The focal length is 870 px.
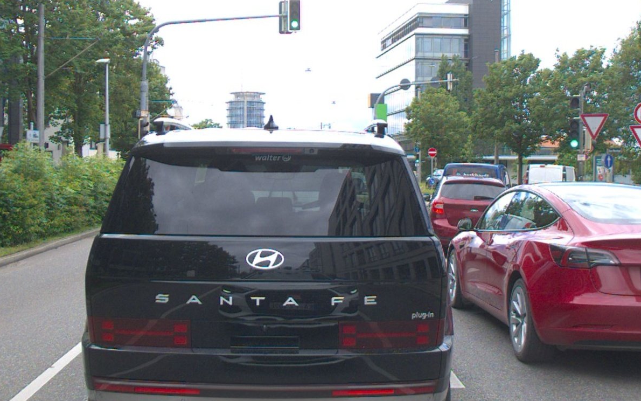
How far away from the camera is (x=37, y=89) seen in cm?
4150

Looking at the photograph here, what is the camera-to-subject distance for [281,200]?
3729mm

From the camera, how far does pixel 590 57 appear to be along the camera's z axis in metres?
59.9

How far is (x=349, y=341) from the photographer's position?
12.7ft

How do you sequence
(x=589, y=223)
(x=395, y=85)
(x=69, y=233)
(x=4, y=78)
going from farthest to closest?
(x=395, y=85) > (x=4, y=78) > (x=69, y=233) > (x=589, y=223)

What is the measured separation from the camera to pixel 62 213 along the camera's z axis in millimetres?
19074

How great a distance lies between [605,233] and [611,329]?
27.4 inches

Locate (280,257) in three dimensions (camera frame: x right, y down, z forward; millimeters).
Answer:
(-169, 227, 3666)

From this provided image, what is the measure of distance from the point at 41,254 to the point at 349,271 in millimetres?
14031

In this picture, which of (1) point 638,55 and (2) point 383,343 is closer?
(2) point 383,343

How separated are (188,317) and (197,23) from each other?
79.6 ft

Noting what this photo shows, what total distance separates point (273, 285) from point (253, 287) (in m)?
0.09

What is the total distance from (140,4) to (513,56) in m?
29.4

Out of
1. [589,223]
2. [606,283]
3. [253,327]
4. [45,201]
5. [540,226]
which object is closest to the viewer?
[253,327]

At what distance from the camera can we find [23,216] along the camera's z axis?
16.4m

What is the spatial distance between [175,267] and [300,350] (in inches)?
25.6

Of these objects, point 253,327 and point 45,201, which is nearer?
point 253,327

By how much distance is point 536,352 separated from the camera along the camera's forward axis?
273 inches

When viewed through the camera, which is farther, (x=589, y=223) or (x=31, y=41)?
(x=31, y=41)

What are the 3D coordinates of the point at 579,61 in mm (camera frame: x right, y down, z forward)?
(17356, -8913, 58410)

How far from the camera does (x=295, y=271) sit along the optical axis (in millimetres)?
3725

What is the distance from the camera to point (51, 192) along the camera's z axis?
18.3 meters

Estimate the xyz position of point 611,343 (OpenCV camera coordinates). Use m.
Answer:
(2.04, 0.95, 6.20)
